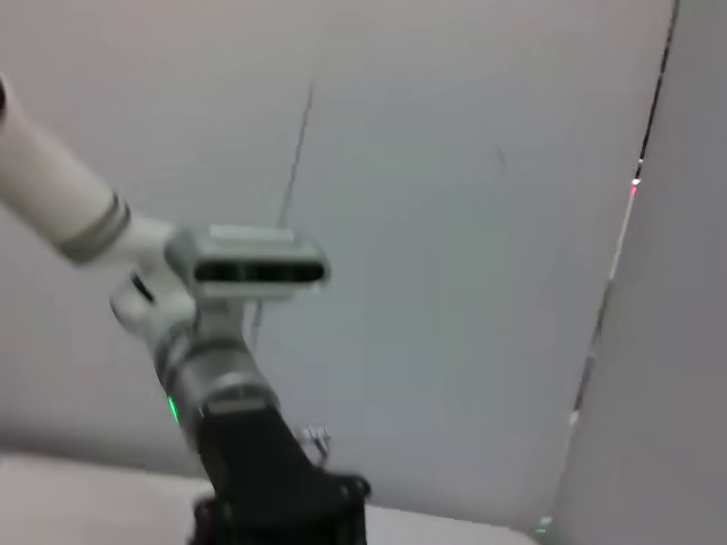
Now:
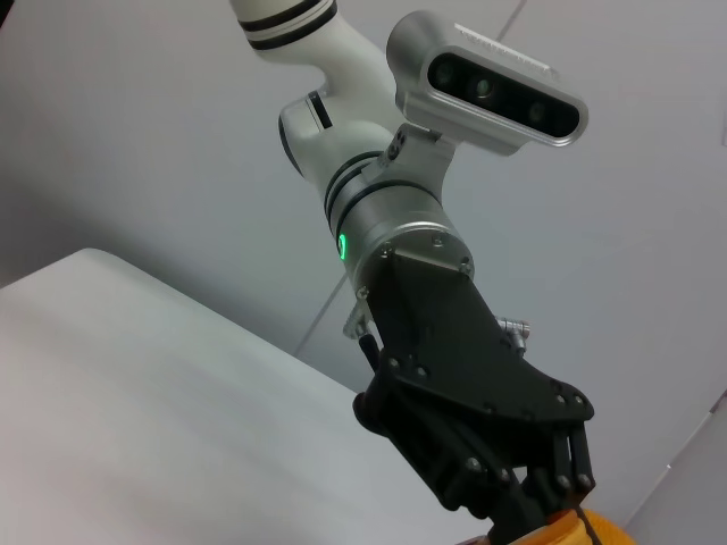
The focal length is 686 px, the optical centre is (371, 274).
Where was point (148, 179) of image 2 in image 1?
[18, 376]
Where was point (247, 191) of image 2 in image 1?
[114, 353]
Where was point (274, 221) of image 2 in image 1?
[148, 371]
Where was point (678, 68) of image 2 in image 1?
[441, 131]
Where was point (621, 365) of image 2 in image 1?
[491, 379]
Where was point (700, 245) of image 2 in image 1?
[512, 261]
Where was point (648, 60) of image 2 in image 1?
[414, 133]
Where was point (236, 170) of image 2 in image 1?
[98, 339]
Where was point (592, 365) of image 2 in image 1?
[467, 389]
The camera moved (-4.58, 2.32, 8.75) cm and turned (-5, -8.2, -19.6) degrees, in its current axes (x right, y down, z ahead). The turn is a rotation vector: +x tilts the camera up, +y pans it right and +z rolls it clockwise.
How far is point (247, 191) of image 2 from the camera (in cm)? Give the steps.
Same point in image 1: (114, 353)
Lens distortion: small
With the camera's turn undone = (114, 353) rotated by (5, 8.2, 19.6) degrees = (218, 221)
Disparity in y = 221 - 191 = 30 px
Pixels from centre = 221 - 274 = -53 px
Depth = (focal length × move down - pixels from centre × move ahead) / disparity = (686 × 2.32 - (-53) × 8.75) / 30 = (1591.52 - (-463.75)) / 30 = 2055.27 / 30 = 68.5 cm
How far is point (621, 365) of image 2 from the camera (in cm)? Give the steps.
Same point in image 1: (491, 379)
Lens distortion: small
With the camera's turn undone = (491, 379) rotated by (5, 8.2, 19.6) degrees = (558, 373)
Disparity in x = 558 - 621 = -63 px
Pixels from centre = 558 - 371 = 187 px
Depth = (focal length × move right - pixels from centre × move ahead) / disparity = (686 × (-4.58) - 187 × 8.75) / (-63) = (-3141.88 - 1636.25) / (-63) = -4778.13 / (-63) = 75.8 cm
